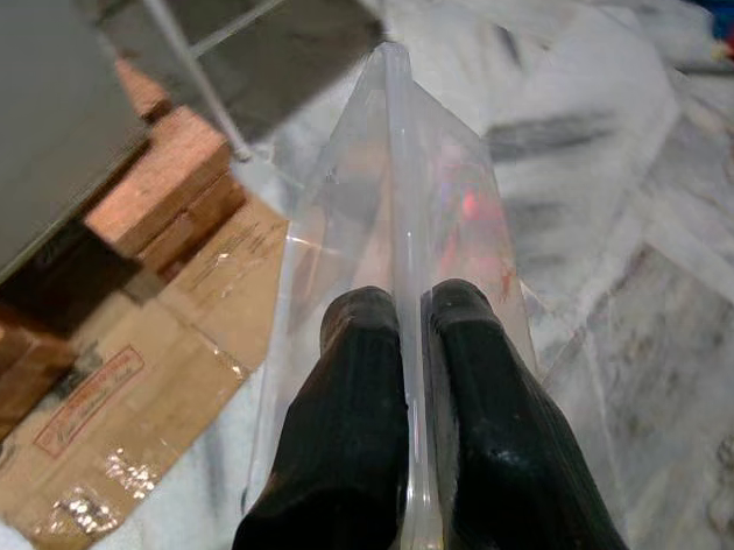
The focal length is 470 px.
Q: In this picture, how far from the camera is point x=689, y=379? I need it in centimetres. A rough figure will do. Answer in JSON.
A: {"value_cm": 84}
Q: Is it the case that point x=189, y=60 is closer to the camera than point x=576, y=180? Answer in JSON.
A: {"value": true}
Q: So which is further, point x=566, y=169 or point x=181, y=63? Answer in JSON.
A: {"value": "point x=566, y=169"}
Q: i need the depth for point x=97, y=526
I need it in centimetres. A rough figure will do. Answer in JSON.
A: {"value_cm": 65}
Q: Range to point x=46, y=528? I need it in centimetres. A rough figure will do. Answer in JSON.
A: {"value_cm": 64}
